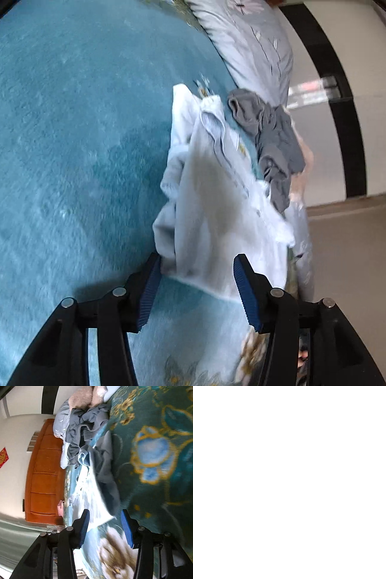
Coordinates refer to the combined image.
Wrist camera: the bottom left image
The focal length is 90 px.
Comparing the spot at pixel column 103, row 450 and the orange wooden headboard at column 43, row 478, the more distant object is the orange wooden headboard at column 43, row 478.
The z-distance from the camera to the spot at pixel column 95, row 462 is 6 in.
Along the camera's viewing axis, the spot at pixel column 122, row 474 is 5 in out.
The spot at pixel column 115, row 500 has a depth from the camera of 5 in.
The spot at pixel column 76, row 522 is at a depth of 3 in.
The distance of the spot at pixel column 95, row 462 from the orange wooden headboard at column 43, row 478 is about 45 in.
